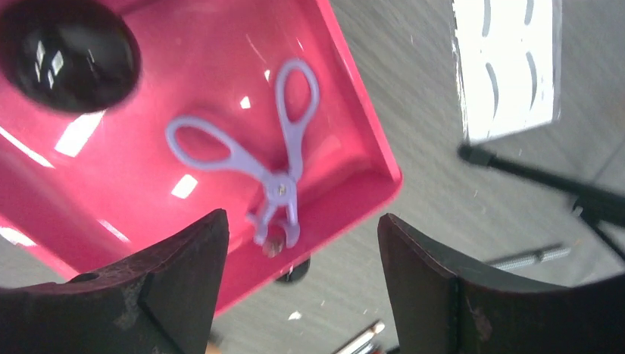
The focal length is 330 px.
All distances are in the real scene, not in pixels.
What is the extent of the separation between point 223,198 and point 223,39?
8.9cm

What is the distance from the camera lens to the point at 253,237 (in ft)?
0.683

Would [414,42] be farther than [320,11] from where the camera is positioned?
Yes

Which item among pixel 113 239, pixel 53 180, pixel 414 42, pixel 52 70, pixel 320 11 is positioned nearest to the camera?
pixel 52 70

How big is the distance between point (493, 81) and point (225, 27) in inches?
9.14

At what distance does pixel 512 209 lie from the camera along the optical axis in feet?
1.067

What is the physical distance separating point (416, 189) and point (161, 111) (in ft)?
0.708

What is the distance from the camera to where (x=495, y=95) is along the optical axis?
28.7 centimetres

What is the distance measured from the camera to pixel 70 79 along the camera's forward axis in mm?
75

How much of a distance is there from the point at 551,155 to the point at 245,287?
317 mm

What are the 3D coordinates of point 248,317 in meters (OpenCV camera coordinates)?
(-0.055, 0.122, 0.280)

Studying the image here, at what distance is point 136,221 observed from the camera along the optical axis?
0.186 m

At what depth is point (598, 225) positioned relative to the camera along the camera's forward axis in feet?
1.029

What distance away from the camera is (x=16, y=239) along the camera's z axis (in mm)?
138

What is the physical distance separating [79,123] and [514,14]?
0.320m

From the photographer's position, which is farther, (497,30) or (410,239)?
(497,30)

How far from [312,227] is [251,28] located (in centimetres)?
11.3

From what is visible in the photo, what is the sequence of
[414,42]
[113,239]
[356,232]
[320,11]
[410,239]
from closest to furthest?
1. [410,239]
2. [320,11]
3. [113,239]
4. [414,42]
5. [356,232]

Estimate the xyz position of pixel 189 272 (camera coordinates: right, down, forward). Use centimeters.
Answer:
(-3.8, 2.9, 10.0)

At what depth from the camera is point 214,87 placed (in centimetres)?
17.2

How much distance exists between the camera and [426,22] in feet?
0.850

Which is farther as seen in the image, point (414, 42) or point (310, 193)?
point (414, 42)

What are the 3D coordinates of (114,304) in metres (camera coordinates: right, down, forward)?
(-0.038, 0.024, 0.061)
